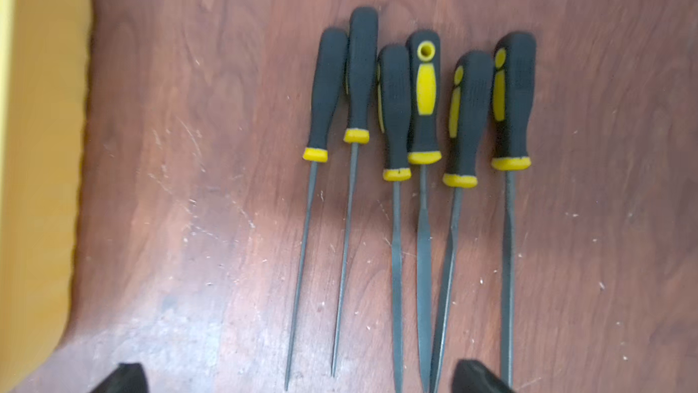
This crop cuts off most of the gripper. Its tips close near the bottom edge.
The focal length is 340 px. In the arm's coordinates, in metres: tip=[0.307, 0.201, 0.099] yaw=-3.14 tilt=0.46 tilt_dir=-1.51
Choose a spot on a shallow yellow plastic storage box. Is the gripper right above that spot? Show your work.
Shallow yellow plastic storage box: pixel (16, 207)
Spot straight below the gripper: (309, 291)
Gap right in the image ≈ -0.114 m
Gap up in the image ≈ 0.043 m
Image right, in the arm's axes = (cos(yaw), sin(yaw)) = (cos(-3.14), sin(-3.14)) = (-1.000, -0.002)
Image up, in the arm's axes = (-sin(yaw), cos(yaw)) = (0.002, -1.000)
Move = gap right * image right + gap up * image up = -0.114 * (-1.000, -0.002) + 0.043 * (0.002, -1.000) = (0.114, -0.043) m
Goal = tip + move = (0.307, 0.201) + (0.114, -0.043) = (0.421, 0.158) m
Length of the move = sqrt(0.114^2 + (-0.043)^2) = 0.122 m
Lined up (within 0.02 m)? 0.122 >= 0.02, so no
